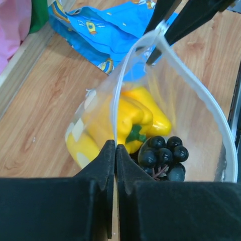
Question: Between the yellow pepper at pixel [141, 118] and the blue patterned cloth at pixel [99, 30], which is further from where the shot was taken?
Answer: blue patterned cloth

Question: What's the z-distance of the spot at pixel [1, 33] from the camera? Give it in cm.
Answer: 45.1

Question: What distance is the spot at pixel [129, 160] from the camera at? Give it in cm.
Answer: 10.5

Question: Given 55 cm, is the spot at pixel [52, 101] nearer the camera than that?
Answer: Yes

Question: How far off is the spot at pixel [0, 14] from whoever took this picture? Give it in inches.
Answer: 12.5

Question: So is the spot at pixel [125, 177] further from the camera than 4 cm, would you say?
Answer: Yes

